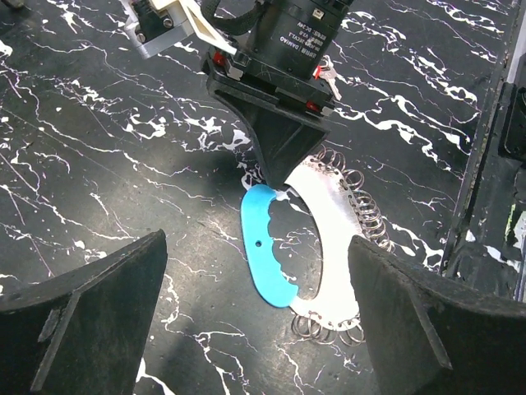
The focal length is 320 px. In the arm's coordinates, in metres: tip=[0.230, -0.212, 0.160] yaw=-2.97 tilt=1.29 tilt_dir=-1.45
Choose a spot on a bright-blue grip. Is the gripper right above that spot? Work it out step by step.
Bright-blue grip: pixel (273, 287)
Where the gripper would land: (228, 288)
Error right in the image ~ 0.040 m
Error up in the image ~ 0.001 m
Image right, in the arm's axes = (cos(yaw), sin(yaw)) = (cos(-2.97), sin(-2.97)) = (-0.985, -0.171)
Image up, in the arm's axes = (-sin(yaw), cos(yaw)) = (0.171, -0.985)
Move = error right * image right + error up * image up = 0.040 * (-0.985, -0.171) + 0.001 * (0.171, -0.985) = (-0.039, -0.008) m
Goal = tip + move = (0.230, -0.212) + (-0.039, -0.008) = (0.191, -0.220) m
Distance to move = sqrt((-0.039)**2 + (-0.008)**2) = 0.040 m
Lined up (within 0.02 m)? 0.040 >= 0.02, so no
